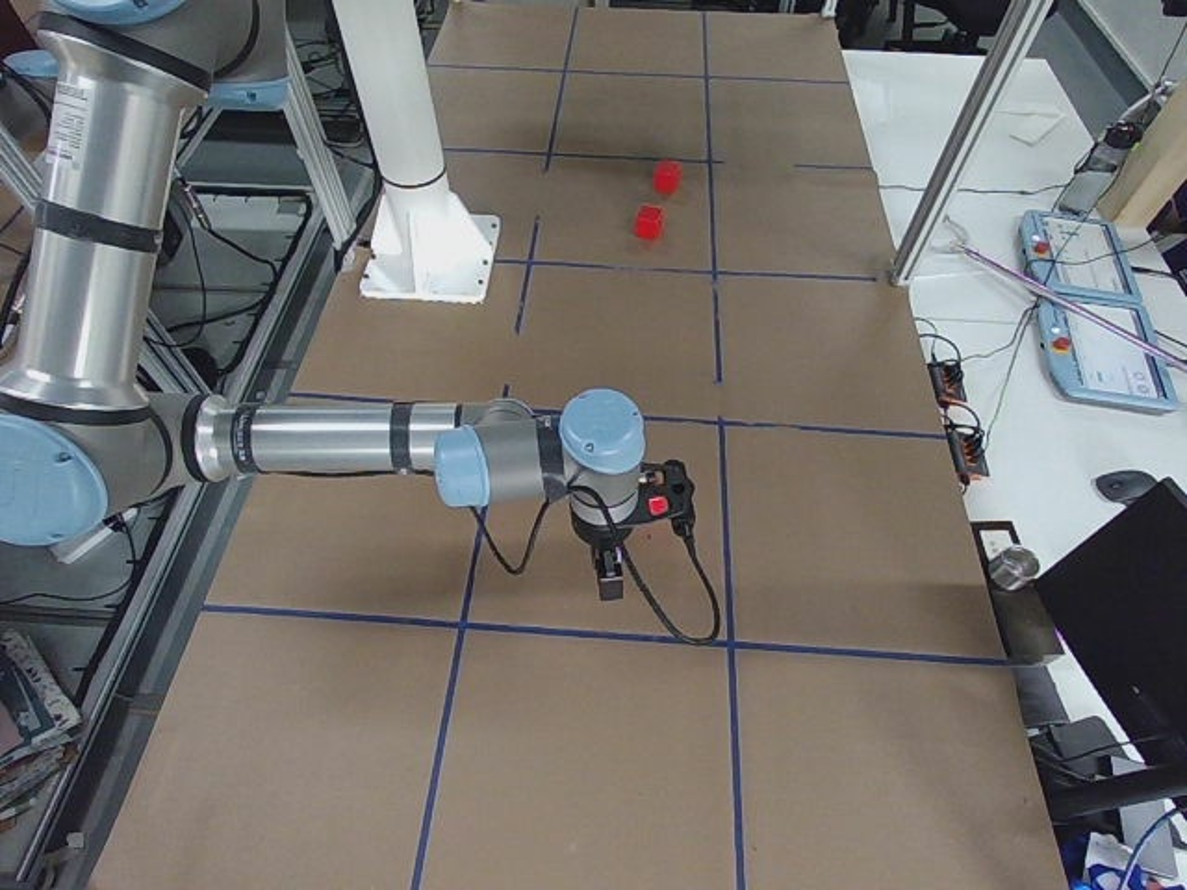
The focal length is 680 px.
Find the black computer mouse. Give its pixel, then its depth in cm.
(1124, 486), 125.9 cm
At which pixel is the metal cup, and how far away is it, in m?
(1011, 568), 1.086 m
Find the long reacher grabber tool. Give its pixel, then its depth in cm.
(1002, 267), 162.0 cm
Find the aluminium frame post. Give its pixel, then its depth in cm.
(1015, 32), 102.3 cm
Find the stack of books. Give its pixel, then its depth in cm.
(51, 729), 154.5 cm
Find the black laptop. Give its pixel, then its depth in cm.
(1119, 599), 85.8 cm
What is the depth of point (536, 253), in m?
1.499
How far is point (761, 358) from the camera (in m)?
1.331
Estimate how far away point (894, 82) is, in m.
2.115
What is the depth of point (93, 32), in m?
0.502
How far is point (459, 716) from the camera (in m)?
0.952
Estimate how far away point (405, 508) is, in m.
1.137
